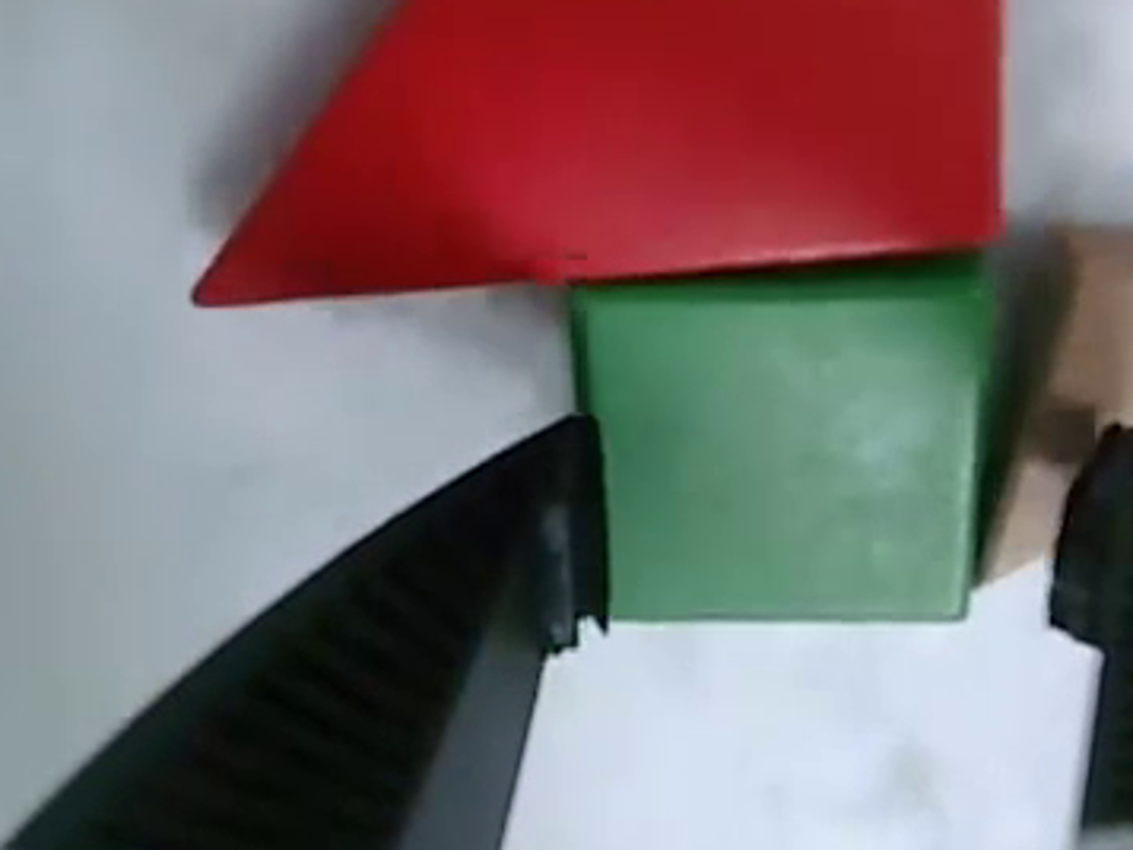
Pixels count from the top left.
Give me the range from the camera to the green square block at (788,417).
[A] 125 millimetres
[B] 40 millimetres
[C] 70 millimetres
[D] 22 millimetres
A
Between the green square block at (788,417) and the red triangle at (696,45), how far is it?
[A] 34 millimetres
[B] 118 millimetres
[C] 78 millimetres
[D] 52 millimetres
A
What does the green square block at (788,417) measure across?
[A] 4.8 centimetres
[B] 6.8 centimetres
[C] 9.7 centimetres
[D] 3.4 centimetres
D
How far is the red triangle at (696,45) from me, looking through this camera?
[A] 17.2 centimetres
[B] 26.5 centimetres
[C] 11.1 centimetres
C
